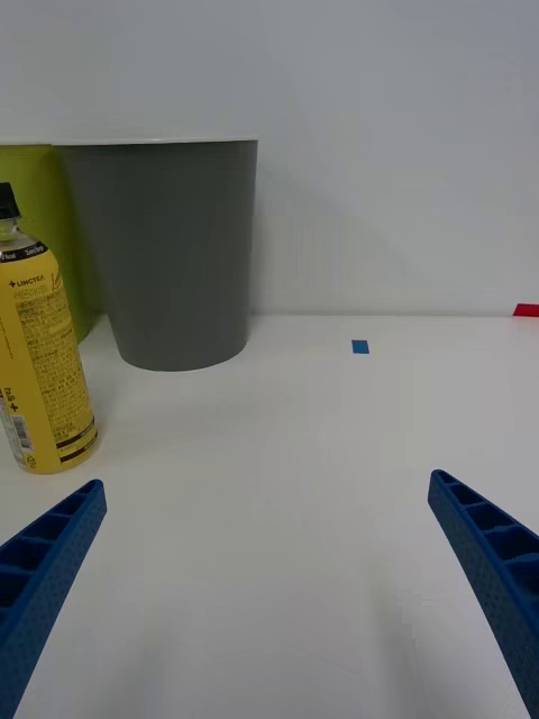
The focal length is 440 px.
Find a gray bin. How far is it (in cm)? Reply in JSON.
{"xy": [168, 253], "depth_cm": 42.0}
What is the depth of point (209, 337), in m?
0.480
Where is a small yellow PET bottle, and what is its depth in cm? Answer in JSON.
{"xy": [40, 370], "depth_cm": 30.0}
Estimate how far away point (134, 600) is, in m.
0.244
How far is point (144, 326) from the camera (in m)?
0.462
